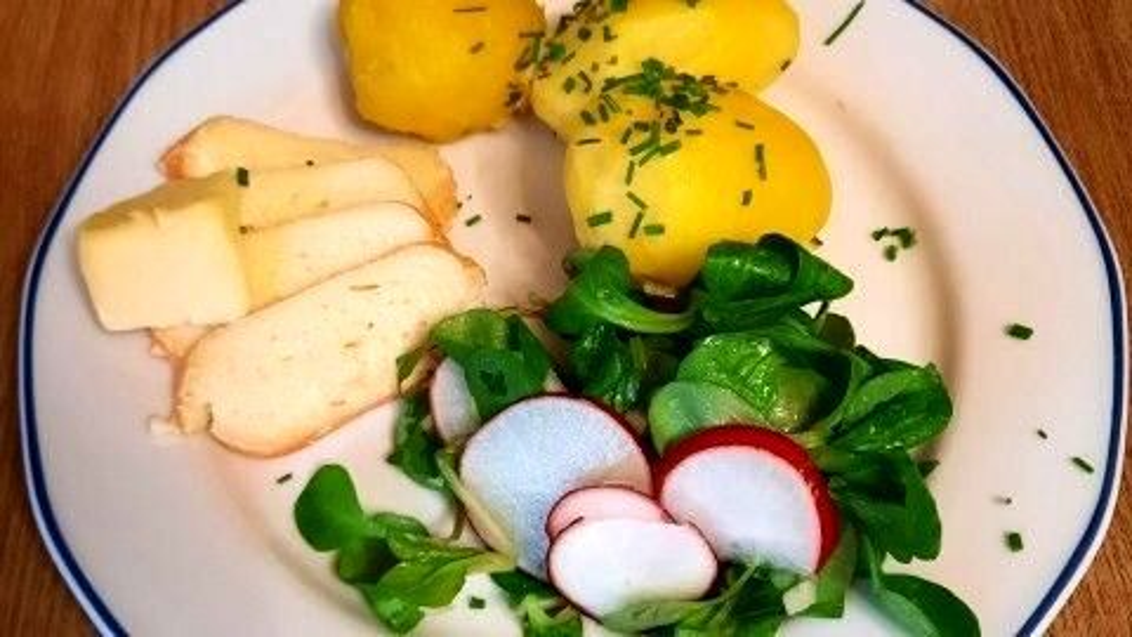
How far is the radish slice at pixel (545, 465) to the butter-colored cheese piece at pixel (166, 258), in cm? 10.2 centimeters
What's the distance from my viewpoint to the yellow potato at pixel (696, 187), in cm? 46.1 centimeters
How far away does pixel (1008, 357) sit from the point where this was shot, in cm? 47.0 centimeters
